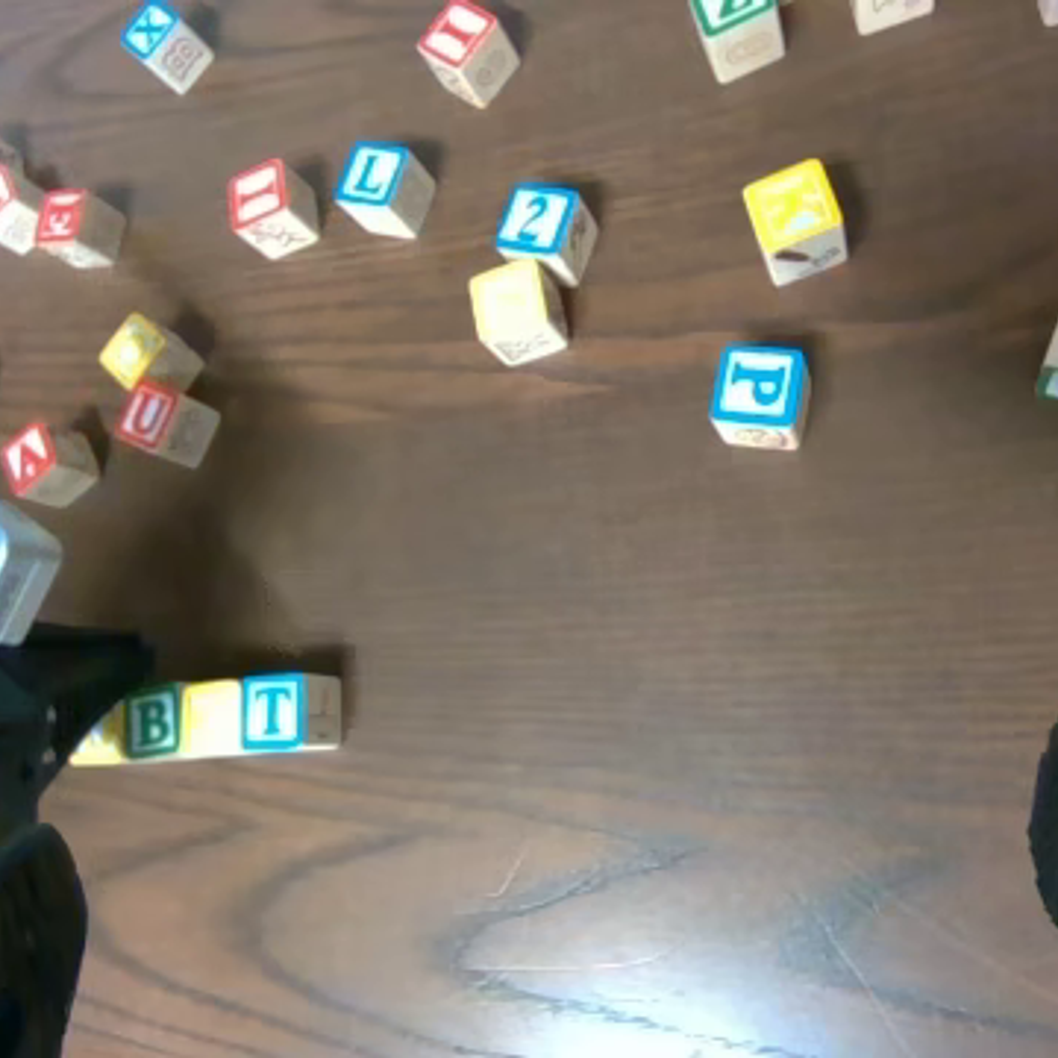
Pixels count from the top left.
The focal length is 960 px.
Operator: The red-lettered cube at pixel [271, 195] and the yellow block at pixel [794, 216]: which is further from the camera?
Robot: The farther one is the red-lettered cube.
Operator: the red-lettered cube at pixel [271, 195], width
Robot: Maybe 4.2 cm.
